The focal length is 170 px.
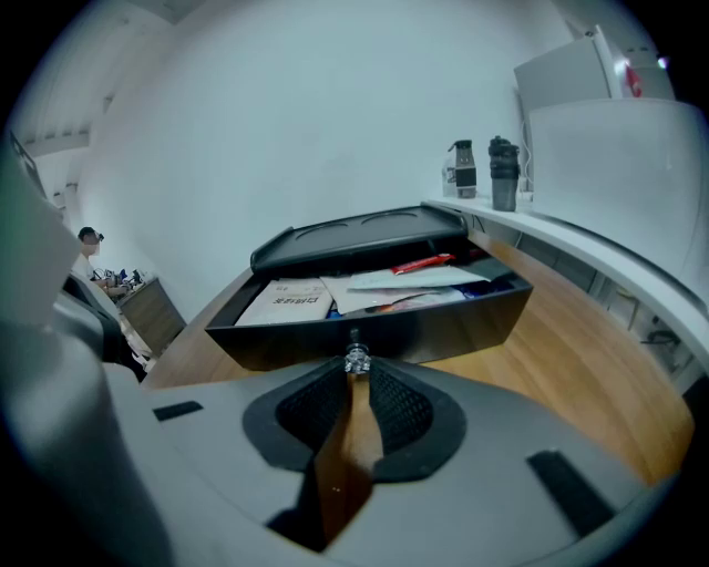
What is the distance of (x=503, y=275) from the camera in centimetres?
11.7

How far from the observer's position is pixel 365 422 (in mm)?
87

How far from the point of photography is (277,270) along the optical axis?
178 mm

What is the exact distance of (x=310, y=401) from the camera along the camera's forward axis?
0.071 m

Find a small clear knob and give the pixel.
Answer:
[357,361]

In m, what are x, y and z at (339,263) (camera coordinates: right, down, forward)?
(-0.017, -0.017, 0.173)

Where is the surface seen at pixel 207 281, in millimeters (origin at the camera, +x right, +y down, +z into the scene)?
(-1095, 21, 1005)

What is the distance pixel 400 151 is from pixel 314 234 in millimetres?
721

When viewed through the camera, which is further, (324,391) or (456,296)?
(456,296)

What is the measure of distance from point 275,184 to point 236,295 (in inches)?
31.87

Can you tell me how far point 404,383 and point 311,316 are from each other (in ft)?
0.301

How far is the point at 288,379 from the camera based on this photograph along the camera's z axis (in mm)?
72

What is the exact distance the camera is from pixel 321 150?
0.653m

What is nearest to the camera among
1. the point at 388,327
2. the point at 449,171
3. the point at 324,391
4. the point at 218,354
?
the point at 324,391

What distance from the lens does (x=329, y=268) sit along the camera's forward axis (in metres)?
0.179

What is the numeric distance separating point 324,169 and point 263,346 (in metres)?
0.812

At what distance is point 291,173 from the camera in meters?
0.701

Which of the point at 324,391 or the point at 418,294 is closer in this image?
the point at 324,391
